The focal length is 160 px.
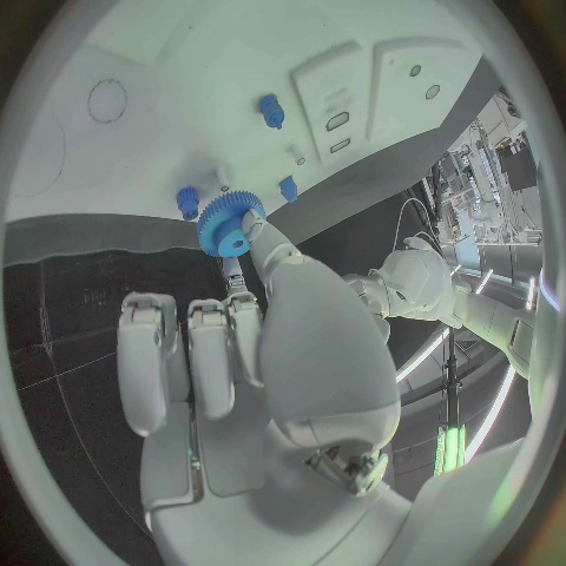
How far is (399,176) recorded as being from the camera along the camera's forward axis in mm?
310

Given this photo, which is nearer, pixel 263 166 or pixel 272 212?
pixel 263 166

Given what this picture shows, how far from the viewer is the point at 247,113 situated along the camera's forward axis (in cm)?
8.9

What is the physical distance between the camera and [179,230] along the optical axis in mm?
197

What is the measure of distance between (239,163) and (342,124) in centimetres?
10.5

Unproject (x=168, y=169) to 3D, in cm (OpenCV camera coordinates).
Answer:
(-8.9, -7.4, 9.8)

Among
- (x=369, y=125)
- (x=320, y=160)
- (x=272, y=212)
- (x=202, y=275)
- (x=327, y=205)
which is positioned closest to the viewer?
(x=369, y=125)

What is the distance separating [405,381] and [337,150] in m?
3.816

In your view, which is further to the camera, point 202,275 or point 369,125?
point 202,275

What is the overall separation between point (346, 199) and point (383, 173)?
11.0cm

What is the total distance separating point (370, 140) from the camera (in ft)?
0.491

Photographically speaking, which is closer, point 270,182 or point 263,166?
point 263,166

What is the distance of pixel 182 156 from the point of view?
0.095 meters

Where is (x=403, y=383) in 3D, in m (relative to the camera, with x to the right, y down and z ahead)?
(2.580, 1.660, 2.400)

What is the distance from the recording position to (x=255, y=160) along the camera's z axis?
14.0 centimetres

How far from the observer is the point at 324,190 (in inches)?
10.64

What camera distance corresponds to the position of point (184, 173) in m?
0.113

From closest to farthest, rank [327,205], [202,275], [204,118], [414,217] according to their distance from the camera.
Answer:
[204,118], [327,205], [414,217], [202,275]

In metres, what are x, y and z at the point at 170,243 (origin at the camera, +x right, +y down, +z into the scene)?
(-0.168, -0.049, 0.214)

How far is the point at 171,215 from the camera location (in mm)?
154

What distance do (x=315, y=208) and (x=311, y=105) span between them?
0.260 meters

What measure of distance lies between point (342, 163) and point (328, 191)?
0.280ft

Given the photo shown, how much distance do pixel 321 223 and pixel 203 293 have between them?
71.9 cm
